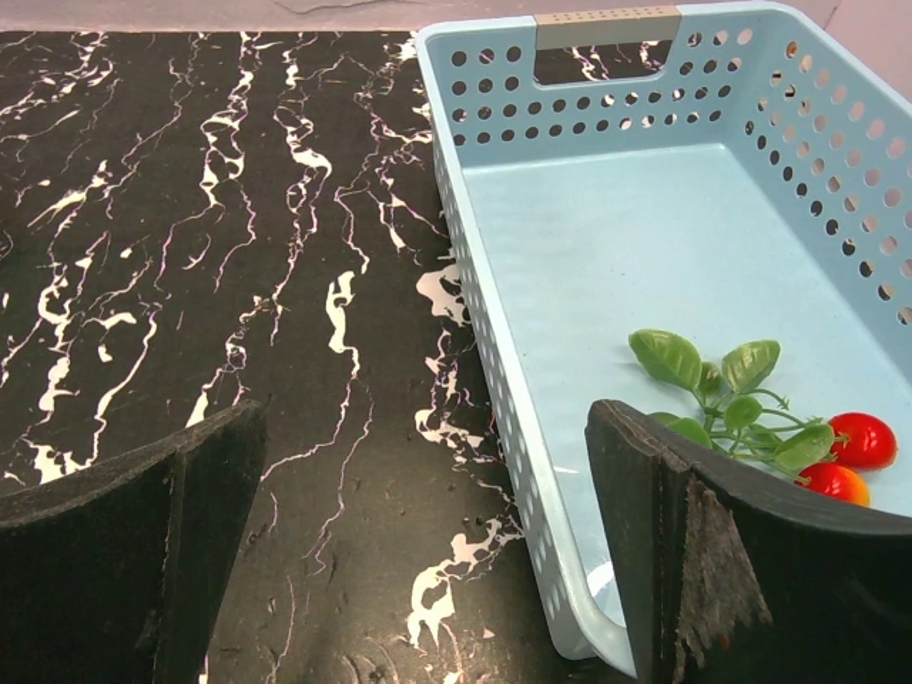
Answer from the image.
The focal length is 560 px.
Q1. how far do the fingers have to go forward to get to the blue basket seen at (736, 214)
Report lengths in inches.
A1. 7.1

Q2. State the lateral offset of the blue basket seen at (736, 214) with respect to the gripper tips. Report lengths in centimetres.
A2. 17.3 right

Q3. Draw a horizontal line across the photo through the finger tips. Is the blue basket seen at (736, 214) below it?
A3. no

